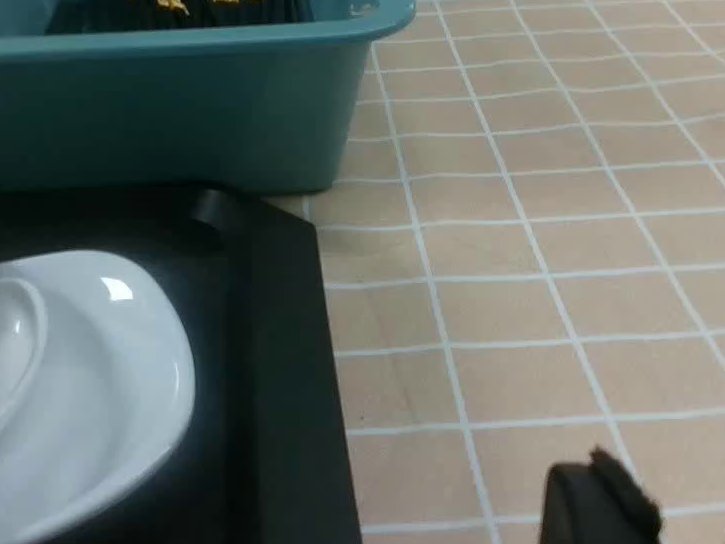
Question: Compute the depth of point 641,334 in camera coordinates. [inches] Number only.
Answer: 13.3

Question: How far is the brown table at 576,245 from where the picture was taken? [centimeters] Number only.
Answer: 38.1

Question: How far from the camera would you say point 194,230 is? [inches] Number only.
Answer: 14.9

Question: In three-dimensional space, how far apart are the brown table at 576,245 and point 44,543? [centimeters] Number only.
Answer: 23.6

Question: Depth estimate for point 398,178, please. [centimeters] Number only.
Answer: 42.3

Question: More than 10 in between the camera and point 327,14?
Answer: yep

